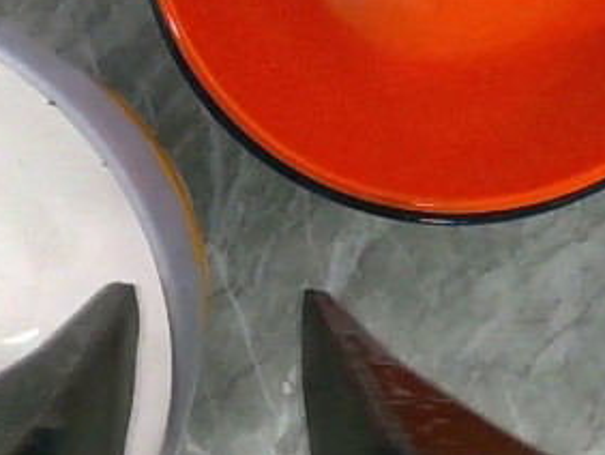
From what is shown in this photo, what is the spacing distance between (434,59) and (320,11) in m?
0.03

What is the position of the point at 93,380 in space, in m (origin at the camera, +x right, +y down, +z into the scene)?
(-0.027, 0.020, 0.106)

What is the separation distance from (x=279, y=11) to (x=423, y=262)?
87mm

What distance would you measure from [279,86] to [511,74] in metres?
0.05

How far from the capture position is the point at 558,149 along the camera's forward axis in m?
0.16

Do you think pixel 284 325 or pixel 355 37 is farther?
pixel 284 325

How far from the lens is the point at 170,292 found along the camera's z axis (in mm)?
133

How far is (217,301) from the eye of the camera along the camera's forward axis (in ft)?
0.74

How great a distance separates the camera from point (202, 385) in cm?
22.8

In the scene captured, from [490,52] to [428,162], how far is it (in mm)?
35

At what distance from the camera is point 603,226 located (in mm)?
221

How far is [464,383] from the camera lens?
227mm

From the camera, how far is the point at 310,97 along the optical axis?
15.9cm

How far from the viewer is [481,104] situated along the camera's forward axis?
171mm

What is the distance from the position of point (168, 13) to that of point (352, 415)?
0.261 ft

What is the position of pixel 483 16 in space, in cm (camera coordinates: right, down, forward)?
(3.8, -4.5, 18.0)

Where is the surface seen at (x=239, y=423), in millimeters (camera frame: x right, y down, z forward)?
(-18, 53, 230)

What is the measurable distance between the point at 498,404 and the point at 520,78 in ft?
0.31

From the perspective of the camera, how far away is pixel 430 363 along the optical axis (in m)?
0.23
